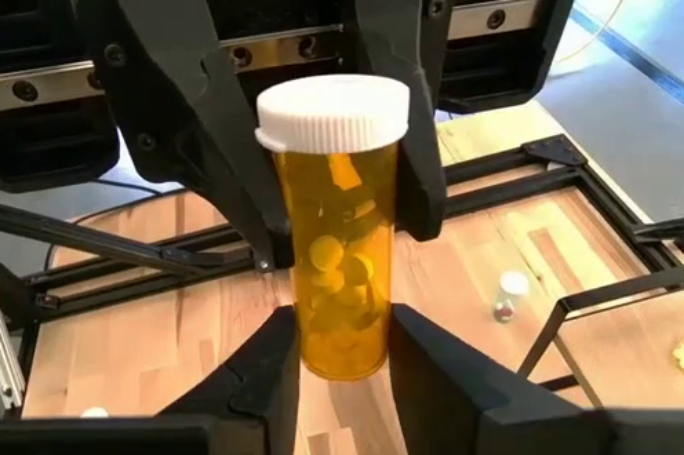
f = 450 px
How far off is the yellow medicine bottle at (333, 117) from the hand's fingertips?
approximately 5.4 centimeters
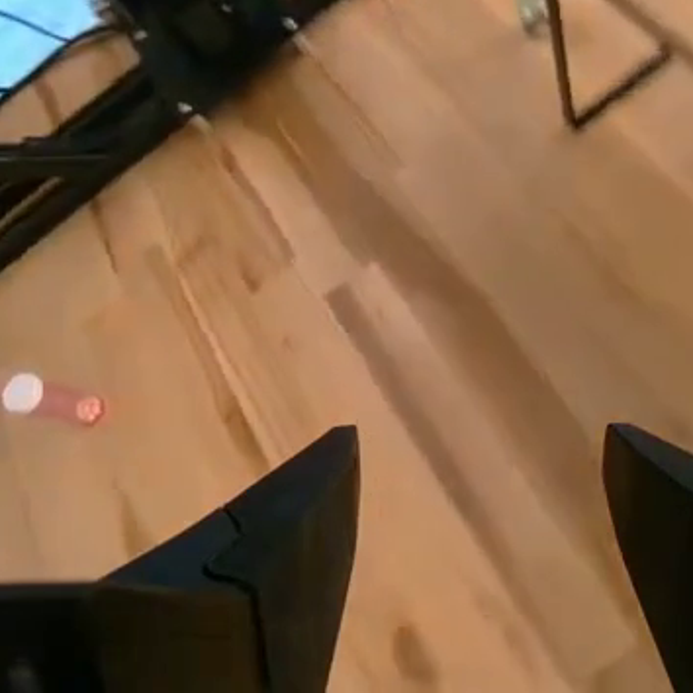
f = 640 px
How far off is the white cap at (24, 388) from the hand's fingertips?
approximately 40.6 centimeters
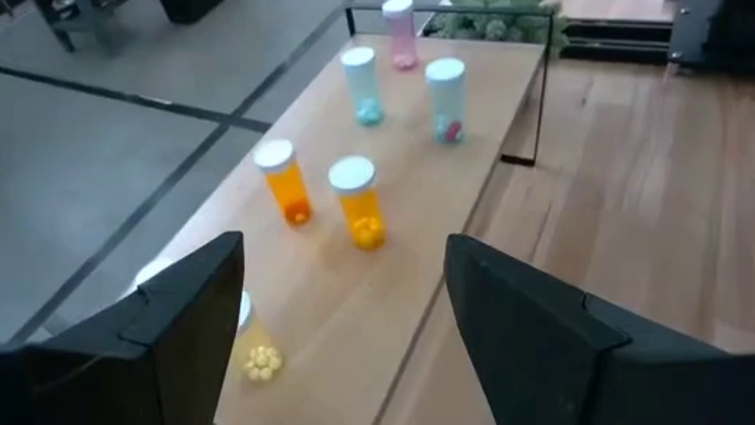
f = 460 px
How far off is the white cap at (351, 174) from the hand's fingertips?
approximately 15.7 centimeters
